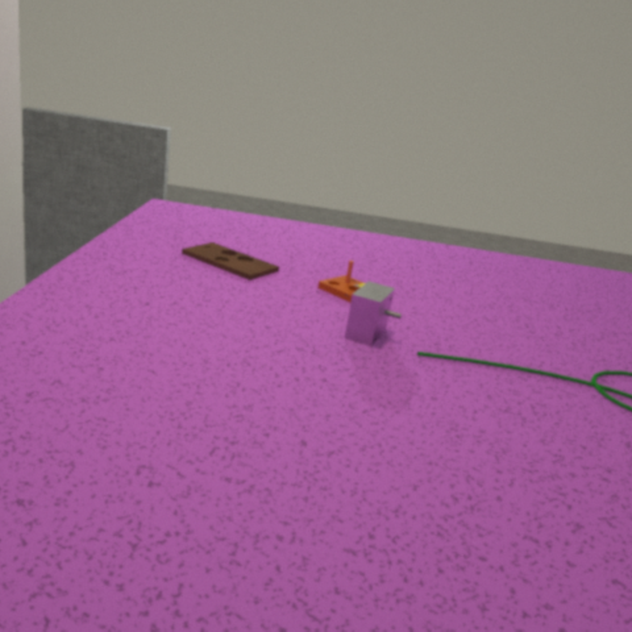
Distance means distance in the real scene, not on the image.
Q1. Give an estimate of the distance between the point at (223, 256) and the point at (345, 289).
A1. 202mm.

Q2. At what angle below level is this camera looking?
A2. 22 deg.

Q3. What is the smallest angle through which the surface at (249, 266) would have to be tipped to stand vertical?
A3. 86 deg.

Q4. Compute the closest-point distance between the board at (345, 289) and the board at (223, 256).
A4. 76mm.

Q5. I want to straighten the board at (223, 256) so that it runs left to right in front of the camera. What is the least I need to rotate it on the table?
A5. 34 deg.

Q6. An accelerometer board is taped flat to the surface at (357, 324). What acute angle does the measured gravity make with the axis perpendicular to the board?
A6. 90 deg.

